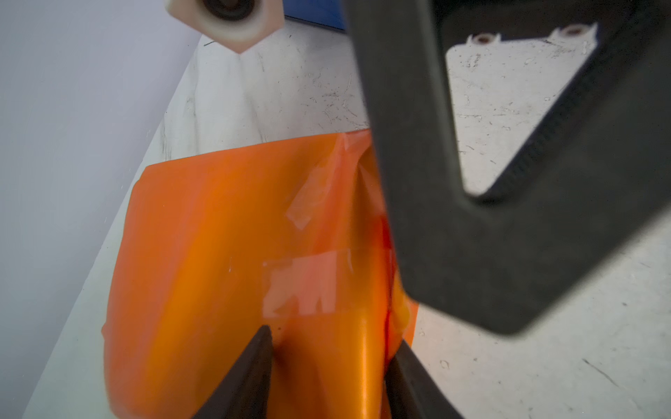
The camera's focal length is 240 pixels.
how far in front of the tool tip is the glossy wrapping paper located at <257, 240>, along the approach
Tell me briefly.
Roughly 0.034 meters ahead of the tips.
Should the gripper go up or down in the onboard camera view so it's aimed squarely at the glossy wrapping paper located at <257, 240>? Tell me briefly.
Head up to aim at the glossy wrapping paper located at <257, 240>.
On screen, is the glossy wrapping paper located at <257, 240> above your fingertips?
Yes.
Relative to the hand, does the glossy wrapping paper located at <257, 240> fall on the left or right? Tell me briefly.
Left for the glossy wrapping paper located at <257, 240>.
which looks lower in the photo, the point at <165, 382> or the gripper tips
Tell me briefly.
In the photo, the point at <165, 382> appears lower than the gripper tips.
